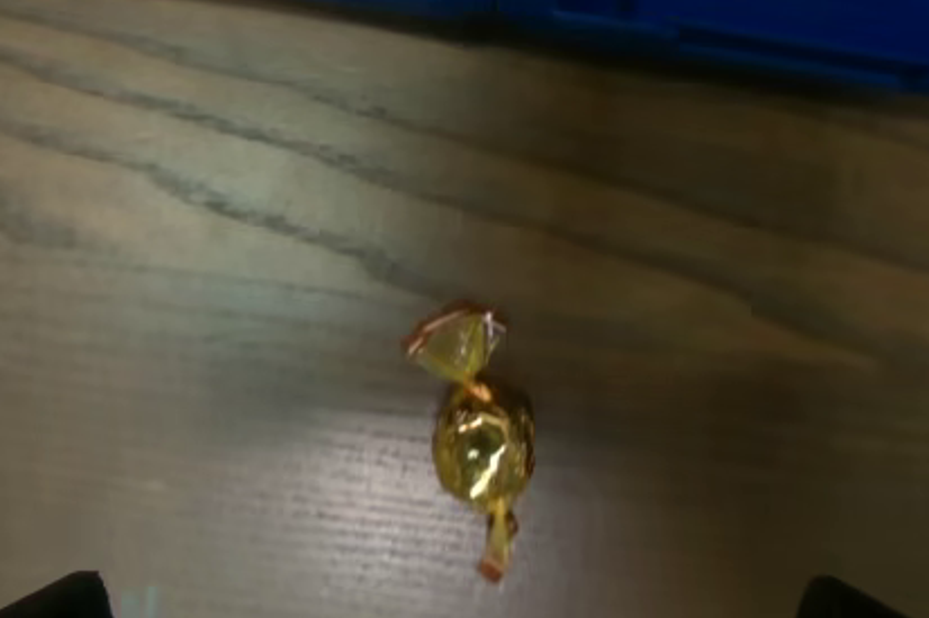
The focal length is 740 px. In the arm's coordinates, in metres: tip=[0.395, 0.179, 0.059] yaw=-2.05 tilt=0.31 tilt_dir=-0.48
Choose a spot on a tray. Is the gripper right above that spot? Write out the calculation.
Tray: pixel (867, 41)
Going straight down, the gripper lands at: (463, 443)
Gap right in the picture ≈ 0.068 m
Gap up in the picture ≈ 0.079 m
Picture right, in the arm's axes = (cos(yaw), sin(yaw)) = (cos(-2.05), sin(-2.05)) = (-0.461, -0.887)
Picture up, in the arm's axes = (-sin(yaw), cos(yaw)) = (0.887, -0.461)
Move = gap right × picture right + gap up × picture up = 0.068 × (-0.461, -0.887) + 0.079 × (0.887, -0.461) = (0.039, -0.097) m
Target = tip + move = (0.395, 0.179) + (0.039, -0.097) = (0.434, 0.082) m
Length of the move = √(0.039² + (-0.097)²) = 0.105 m
Lined up (within 0.02 m)? 0.105 ≥ 0.02, so no
